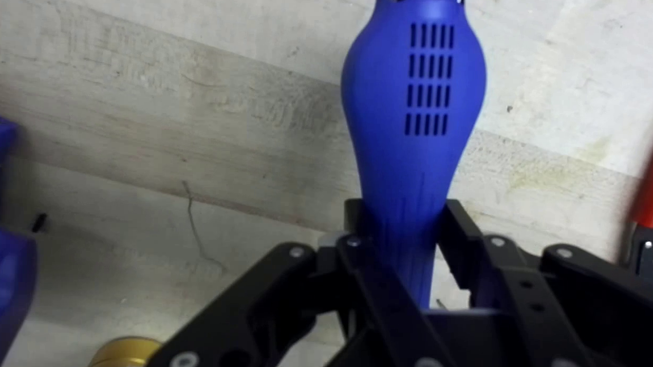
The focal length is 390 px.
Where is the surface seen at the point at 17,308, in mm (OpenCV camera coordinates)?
(-127, 52, 162)

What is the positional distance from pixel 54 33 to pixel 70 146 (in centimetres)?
6.1

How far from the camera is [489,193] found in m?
0.247

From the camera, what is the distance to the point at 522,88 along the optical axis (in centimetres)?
22.3

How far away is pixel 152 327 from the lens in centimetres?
27.8

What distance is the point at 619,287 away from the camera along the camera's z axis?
0.101 m

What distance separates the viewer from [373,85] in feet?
0.426

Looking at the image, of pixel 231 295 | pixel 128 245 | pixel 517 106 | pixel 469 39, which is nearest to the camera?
pixel 231 295

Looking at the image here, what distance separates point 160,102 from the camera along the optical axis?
8.61 inches

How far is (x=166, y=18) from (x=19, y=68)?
84 millimetres

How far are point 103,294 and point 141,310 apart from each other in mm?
26

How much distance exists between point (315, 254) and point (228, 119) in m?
0.131

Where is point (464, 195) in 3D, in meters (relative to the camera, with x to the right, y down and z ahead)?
(0.089, 0.008, 0.247)

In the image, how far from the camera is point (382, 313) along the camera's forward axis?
8.5cm

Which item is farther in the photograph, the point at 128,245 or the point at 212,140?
the point at 128,245

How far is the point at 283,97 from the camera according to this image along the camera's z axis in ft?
0.722

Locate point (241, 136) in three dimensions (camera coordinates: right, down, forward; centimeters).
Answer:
(-5.0, -2.7, 22.7)

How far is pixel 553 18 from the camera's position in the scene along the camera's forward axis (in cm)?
20.9

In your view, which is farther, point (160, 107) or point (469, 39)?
point (160, 107)

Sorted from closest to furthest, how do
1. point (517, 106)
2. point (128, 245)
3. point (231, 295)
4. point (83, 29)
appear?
point (231, 295) < point (83, 29) < point (517, 106) < point (128, 245)

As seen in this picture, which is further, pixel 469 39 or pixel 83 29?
pixel 83 29

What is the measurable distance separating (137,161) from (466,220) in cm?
18.8

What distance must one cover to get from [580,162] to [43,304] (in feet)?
1.205
